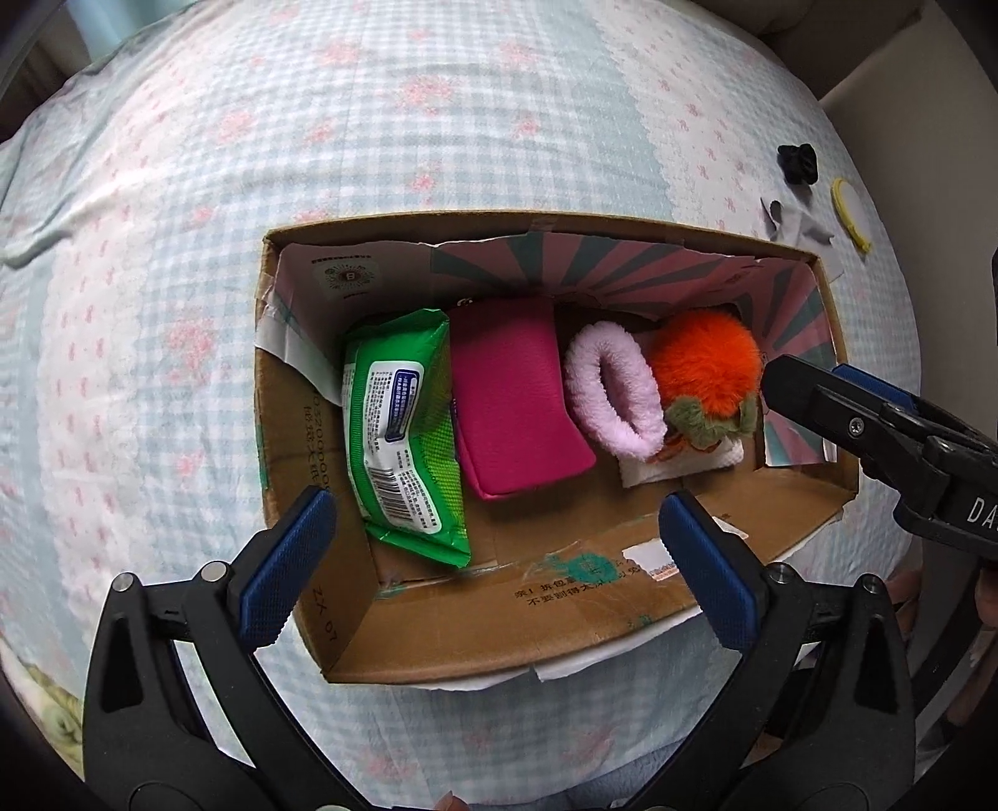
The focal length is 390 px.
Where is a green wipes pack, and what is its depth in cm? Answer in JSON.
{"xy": [406, 437], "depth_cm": 17.4}
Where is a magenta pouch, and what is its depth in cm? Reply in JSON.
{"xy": [514, 399], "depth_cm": 19.2}
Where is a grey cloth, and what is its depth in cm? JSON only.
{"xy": [798, 225], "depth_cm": 32.1}
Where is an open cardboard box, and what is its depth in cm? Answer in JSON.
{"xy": [624, 599], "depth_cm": 15.5}
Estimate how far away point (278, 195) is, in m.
0.219
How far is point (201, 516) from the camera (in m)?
0.183
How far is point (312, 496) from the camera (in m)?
0.103
